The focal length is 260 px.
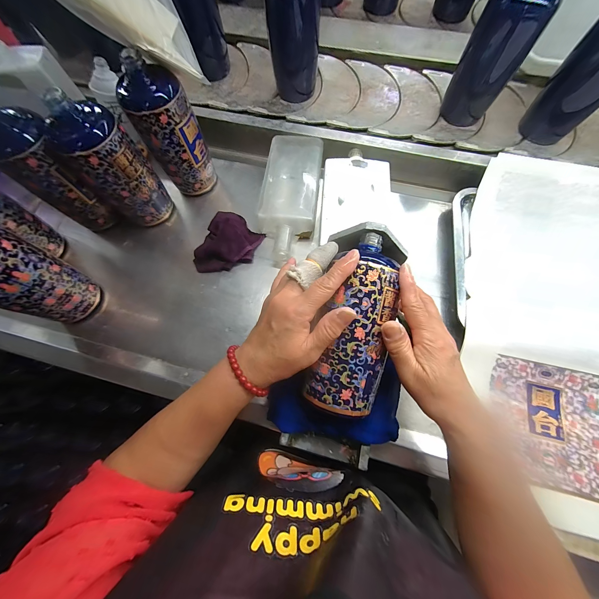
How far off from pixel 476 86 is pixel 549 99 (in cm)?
11.9

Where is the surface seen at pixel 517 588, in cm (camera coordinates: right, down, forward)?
(17.2, 22.8, 20.2)

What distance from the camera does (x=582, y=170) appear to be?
409mm

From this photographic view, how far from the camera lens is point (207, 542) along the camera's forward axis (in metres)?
0.20

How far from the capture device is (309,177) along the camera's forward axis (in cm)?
41.2

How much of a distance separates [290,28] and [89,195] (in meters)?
0.40

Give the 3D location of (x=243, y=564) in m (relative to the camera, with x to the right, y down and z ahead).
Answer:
(-0.041, 0.193, 0.187)

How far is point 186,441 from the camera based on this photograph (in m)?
0.26

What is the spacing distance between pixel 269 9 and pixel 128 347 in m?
0.55

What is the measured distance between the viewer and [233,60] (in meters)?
0.52

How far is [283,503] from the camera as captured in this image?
9.46 inches

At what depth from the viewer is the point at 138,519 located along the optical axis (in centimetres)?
23.5

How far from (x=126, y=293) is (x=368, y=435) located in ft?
1.36

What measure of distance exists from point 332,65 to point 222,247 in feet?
1.47

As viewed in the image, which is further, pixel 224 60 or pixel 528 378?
pixel 224 60

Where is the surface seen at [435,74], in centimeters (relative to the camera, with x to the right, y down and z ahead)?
(26.4, -43.9, 50.0)

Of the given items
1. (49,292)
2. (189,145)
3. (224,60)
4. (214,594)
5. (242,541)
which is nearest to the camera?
(214,594)

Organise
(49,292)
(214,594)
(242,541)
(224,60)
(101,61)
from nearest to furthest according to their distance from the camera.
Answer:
(214,594) → (242,541) → (49,292) → (101,61) → (224,60)

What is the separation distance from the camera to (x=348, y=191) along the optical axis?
40.1cm

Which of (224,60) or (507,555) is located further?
(224,60)

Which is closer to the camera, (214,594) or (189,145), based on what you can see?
(214,594)

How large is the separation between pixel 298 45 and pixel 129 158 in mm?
332

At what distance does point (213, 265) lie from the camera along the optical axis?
0.40 meters
